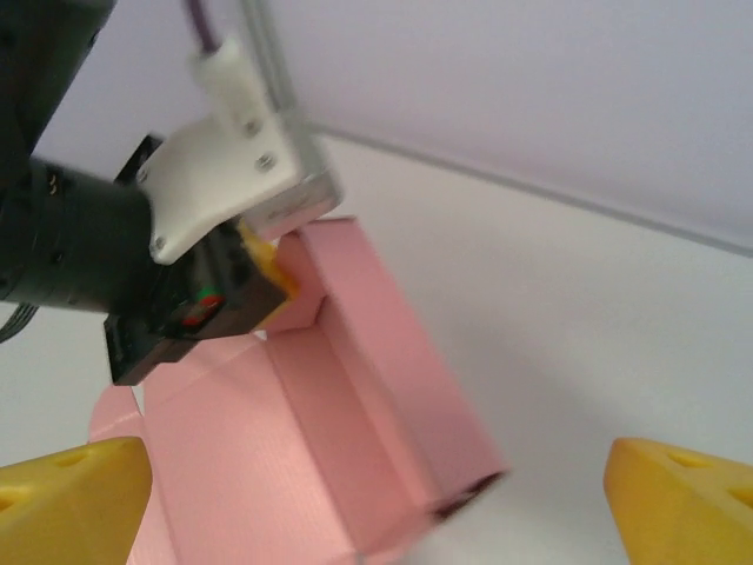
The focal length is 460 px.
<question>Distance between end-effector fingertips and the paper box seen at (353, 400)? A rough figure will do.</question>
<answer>Something like 21 cm.</answer>
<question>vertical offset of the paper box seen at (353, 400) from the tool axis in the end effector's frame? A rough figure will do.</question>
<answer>Go 12 cm down.</answer>
